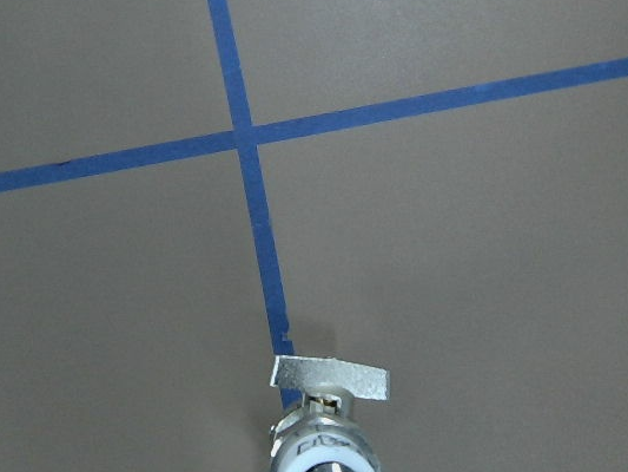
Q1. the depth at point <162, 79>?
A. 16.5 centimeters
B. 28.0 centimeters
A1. B. 28.0 centimeters

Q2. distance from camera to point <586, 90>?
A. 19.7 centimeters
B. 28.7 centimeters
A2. B. 28.7 centimeters

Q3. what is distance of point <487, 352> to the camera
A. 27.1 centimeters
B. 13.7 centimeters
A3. A. 27.1 centimeters

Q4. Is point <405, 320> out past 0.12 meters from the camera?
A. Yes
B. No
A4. A. Yes

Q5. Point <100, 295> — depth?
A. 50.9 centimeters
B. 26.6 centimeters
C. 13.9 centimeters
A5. B. 26.6 centimeters

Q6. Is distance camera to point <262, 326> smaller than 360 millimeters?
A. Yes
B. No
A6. A. Yes

